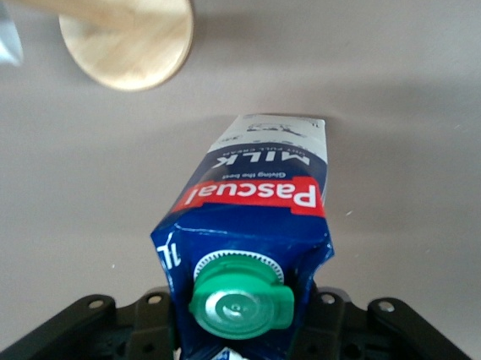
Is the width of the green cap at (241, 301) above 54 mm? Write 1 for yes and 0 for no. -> 0
